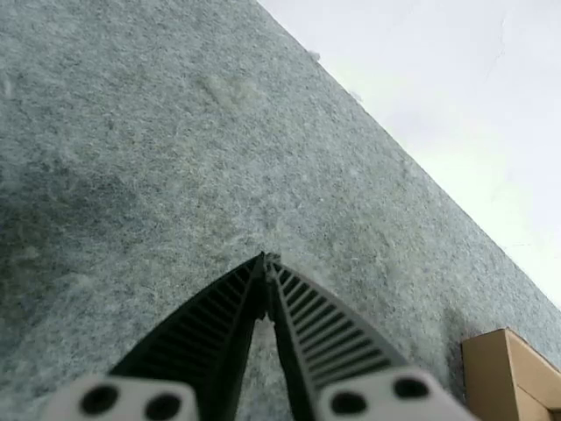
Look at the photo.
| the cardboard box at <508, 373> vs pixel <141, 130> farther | The cardboard box at <508, 373>. |
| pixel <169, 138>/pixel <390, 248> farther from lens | Pixel <390, 248>. |
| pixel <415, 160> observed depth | 46.9 centimeters. |
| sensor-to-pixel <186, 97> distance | 27.2 centimeters. |
